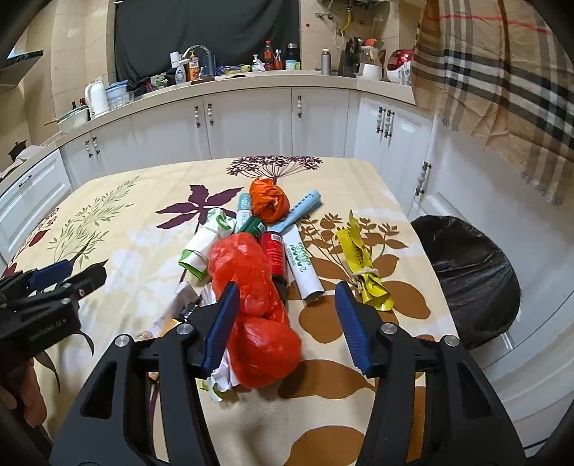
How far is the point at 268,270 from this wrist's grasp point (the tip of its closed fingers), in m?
0.021

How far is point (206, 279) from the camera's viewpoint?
193 mm

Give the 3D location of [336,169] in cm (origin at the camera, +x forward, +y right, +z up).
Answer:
(36.3, 8.3, 10.5)

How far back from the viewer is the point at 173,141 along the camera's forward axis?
99.0cm

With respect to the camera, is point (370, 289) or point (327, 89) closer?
point (370, 289)

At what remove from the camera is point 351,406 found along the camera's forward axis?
0.105 metres

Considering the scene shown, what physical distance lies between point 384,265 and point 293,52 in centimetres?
164.9

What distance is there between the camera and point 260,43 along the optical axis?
113.6 centimetres

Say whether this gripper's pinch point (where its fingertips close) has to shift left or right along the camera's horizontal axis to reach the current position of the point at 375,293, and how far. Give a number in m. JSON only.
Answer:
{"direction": "right", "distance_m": 0.068}

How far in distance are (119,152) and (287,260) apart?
1.328 m

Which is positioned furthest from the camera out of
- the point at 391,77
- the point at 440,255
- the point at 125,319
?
the point at 391,77

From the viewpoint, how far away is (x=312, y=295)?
0.168 meters

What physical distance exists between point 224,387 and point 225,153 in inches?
44.87

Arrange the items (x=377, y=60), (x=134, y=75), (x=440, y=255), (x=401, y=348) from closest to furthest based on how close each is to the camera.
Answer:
1. (x=401, y=348)
2. (x=440, y=255)
3. (x=377, y=60)
4. (x=134, y=75)

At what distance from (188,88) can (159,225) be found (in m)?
0.932

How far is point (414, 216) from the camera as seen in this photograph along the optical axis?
67.8 centimetres

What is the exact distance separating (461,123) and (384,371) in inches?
21.22

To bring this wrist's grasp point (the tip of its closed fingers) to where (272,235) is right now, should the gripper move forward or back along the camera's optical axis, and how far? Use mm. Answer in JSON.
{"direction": "forward", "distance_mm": 73}

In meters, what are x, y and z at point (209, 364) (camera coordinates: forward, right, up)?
(0.063, -0.027, -0.046)

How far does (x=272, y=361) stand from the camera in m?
0.103

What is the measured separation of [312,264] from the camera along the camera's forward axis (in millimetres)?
203

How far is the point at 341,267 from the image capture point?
0.199 m

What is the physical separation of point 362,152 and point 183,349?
1.158 metres

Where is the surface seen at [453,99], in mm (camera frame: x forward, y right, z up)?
(338, 390, 310)

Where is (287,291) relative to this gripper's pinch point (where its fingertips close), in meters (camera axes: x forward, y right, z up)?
(0.051, -0.002, -0.014)

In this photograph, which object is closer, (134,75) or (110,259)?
(110,259)

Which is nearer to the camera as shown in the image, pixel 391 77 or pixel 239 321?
pixel 239 321
